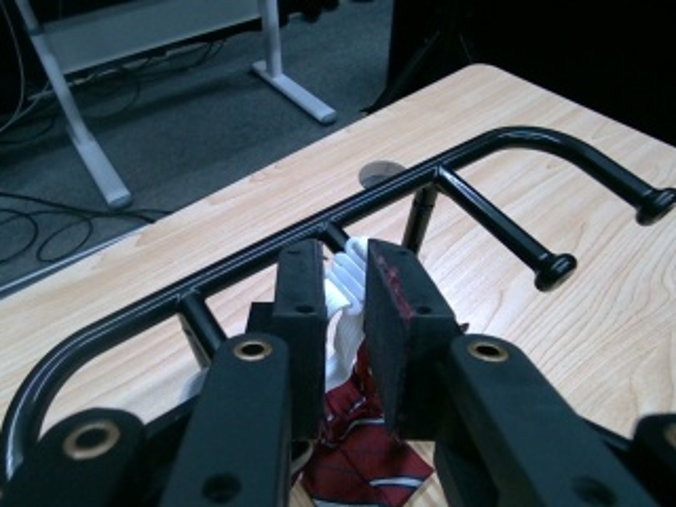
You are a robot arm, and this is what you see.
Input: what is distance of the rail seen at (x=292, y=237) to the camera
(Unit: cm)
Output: Roughly 11.5 centimeters.
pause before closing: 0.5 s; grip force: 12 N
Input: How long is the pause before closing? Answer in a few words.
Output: 0.5 s
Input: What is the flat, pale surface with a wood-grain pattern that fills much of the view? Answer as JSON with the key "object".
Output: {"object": "table"}
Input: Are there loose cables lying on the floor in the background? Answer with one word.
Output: Yes
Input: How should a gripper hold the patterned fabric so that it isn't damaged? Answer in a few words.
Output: Gently, without pulling or snagging it
